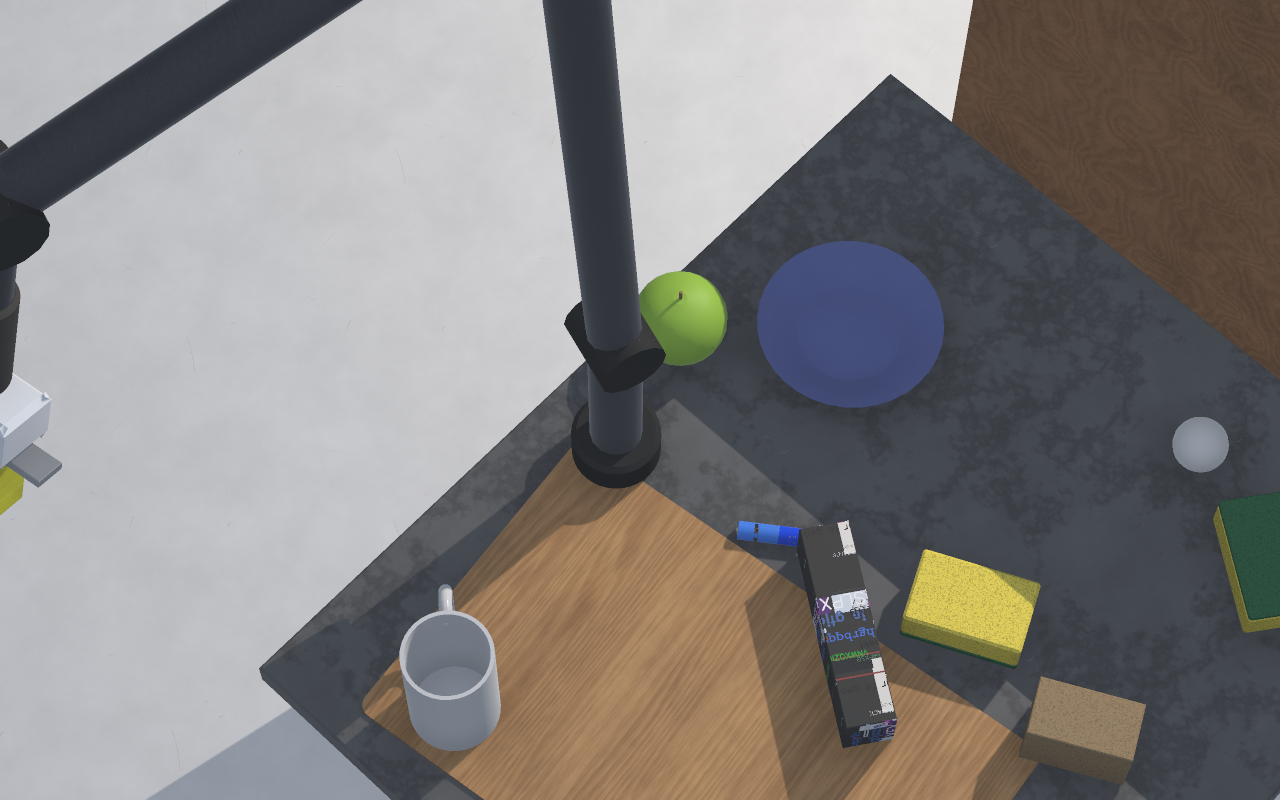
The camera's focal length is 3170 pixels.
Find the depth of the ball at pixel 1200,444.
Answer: Around 241 cm.
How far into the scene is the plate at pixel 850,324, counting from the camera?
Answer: Its depth is about 250 cm.
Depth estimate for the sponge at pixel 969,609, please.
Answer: Around 236 cm.
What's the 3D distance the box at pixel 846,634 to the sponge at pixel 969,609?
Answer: The distance is about 10 cm.
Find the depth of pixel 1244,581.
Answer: About 237 cm from the camera.
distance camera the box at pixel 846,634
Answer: That's 234 cm.
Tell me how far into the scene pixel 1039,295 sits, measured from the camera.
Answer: About 251 cm from the camera.
